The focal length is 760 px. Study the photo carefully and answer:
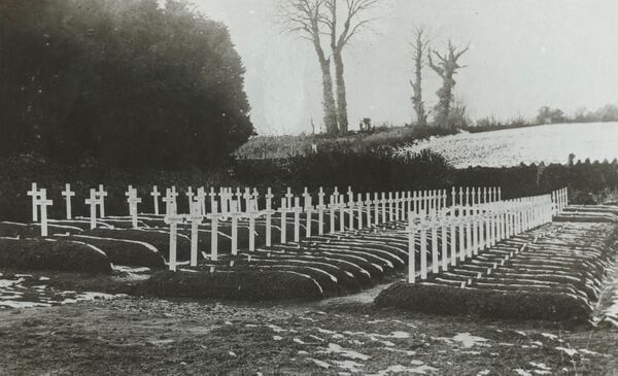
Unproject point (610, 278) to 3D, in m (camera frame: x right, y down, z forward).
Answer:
(5.50, 1.65, 13.96)

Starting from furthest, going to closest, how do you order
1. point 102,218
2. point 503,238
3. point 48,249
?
point 102,218 > point 503,238 > point 48,249

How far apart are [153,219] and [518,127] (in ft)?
134

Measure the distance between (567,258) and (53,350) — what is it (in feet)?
30.7

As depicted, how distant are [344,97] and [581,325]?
4141cm

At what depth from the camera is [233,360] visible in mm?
7379

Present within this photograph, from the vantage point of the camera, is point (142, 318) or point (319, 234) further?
point (319, 234)

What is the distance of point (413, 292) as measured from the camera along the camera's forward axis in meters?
10.6

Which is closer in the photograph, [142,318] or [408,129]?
[142,318]

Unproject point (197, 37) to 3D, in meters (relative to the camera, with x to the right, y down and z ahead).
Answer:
(-5.11, -6.88, 35.00)

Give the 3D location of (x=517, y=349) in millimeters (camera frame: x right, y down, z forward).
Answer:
(2163, 1677, 7930)

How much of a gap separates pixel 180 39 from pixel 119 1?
304cm

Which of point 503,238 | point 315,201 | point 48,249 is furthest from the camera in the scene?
point 315,201

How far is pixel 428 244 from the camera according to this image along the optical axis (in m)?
17.7

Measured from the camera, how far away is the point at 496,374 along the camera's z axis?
6.92 metres

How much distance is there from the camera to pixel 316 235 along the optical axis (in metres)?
19.6

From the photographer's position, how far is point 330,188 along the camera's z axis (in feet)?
107

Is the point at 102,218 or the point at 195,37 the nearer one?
the point at 102,218

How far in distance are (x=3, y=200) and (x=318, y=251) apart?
1085cm

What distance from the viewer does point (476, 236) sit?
14.9 m

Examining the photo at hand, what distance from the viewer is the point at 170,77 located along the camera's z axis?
3077 cm

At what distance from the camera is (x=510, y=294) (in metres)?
10.0

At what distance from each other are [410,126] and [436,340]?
46361mm
